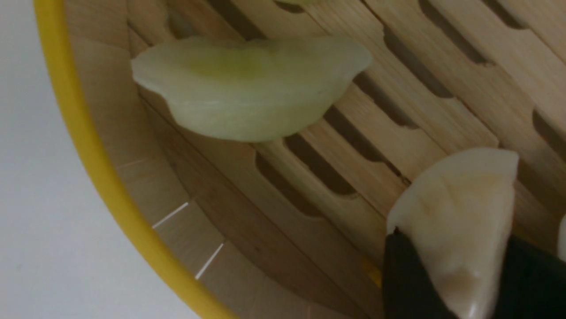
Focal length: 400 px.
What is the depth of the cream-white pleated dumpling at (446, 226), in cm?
10.2
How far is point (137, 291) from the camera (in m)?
0.169
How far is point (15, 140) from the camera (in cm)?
16.2
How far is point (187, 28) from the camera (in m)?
0.126
